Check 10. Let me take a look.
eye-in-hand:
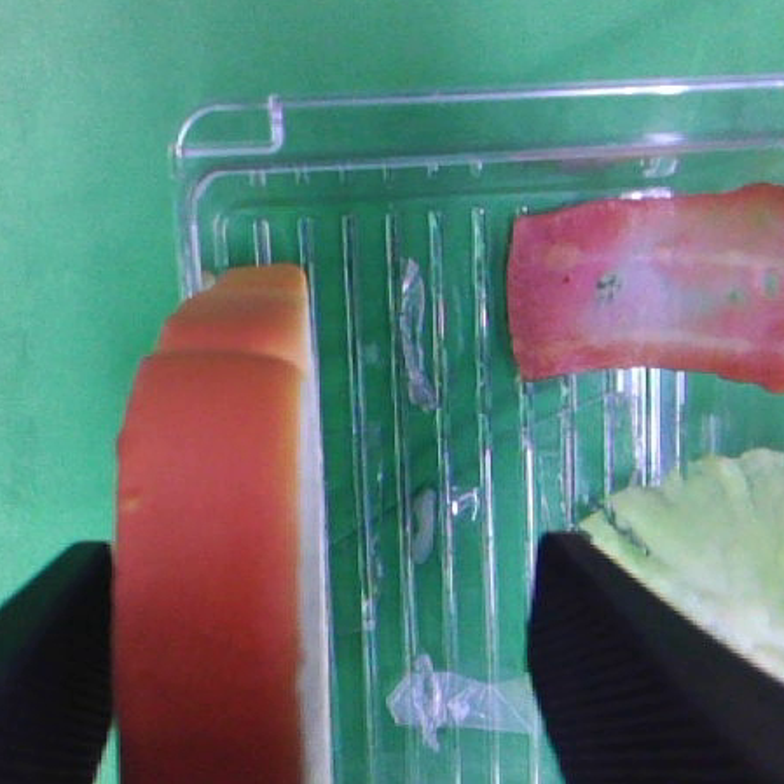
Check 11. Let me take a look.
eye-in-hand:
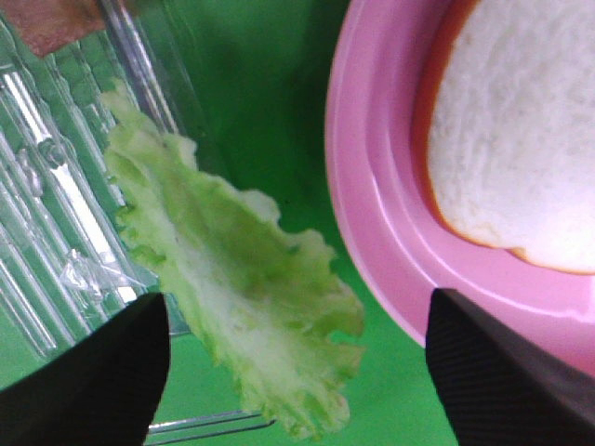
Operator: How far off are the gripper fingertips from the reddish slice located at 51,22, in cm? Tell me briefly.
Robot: 12.4 centimetres away.
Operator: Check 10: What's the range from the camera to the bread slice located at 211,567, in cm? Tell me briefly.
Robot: It's roughly 8.9 centimetres from the lens.
